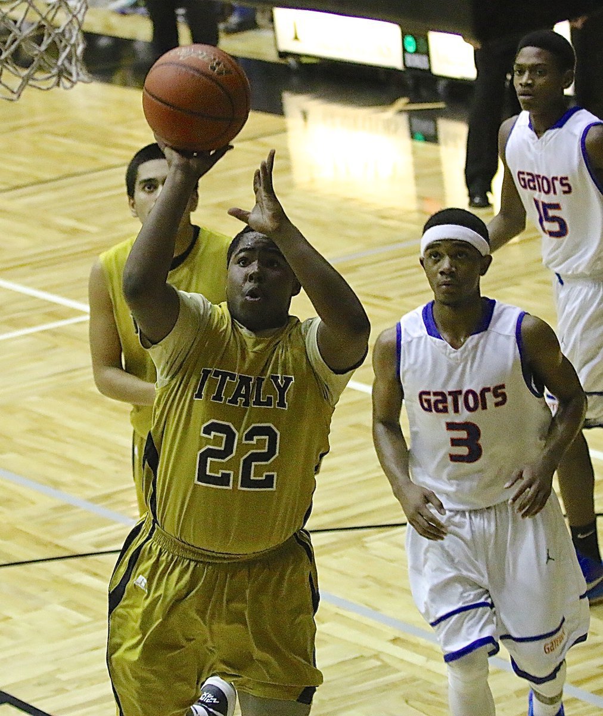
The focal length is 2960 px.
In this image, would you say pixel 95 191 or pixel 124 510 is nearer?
pixel 124 510

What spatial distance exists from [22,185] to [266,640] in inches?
684

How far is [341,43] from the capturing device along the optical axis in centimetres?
2955

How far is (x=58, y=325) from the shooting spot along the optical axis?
1730cm

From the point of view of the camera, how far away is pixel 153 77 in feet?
24.4

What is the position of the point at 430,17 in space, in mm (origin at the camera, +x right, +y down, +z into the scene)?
(736, -1938, 16891)

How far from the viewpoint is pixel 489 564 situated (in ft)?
25.3

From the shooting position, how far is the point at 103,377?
28.1 feet

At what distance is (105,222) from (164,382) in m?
14.8

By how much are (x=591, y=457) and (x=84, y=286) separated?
674 cm

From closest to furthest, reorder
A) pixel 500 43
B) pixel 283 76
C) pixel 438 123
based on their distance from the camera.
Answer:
pixel 500 43 → pixel 438 123 → pixel 283 76

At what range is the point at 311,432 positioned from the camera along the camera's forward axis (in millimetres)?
6996

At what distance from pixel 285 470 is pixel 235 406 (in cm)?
20

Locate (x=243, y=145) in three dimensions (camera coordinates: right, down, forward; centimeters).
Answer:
(-50, -181, 2534)

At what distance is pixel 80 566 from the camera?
11.1m

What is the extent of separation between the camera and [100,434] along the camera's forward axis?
548 inches

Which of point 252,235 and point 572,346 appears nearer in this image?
point 252,235

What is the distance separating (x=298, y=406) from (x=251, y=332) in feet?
0.68

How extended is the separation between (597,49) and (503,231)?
11790 millimetres

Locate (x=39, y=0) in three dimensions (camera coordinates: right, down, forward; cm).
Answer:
(-180, -244, 2028)

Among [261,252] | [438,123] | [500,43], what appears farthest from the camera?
[438,123]

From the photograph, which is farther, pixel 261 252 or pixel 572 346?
pixel 572 346

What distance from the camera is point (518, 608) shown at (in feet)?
24.9
